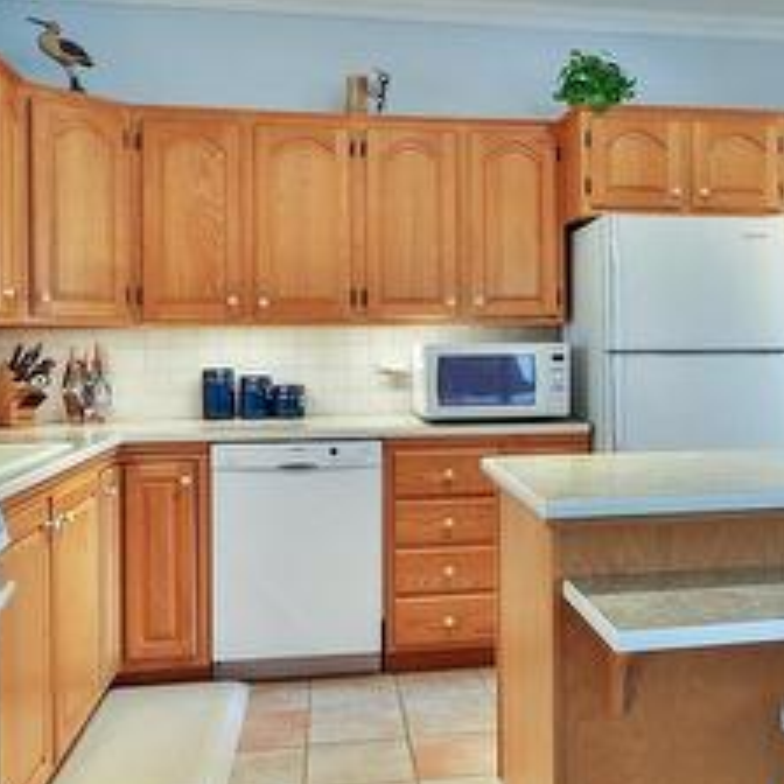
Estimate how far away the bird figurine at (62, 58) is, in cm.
373.5
